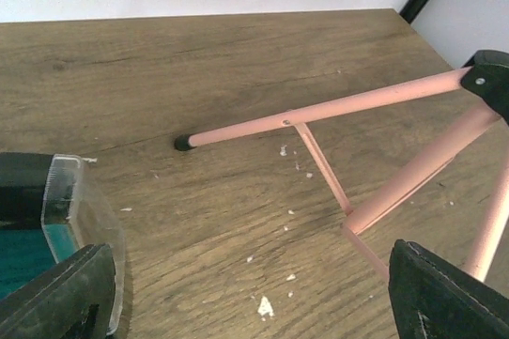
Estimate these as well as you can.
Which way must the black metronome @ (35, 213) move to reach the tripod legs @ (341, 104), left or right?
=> right
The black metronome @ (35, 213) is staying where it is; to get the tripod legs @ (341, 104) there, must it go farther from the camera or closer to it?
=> closer
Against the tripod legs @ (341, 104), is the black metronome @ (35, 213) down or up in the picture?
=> down
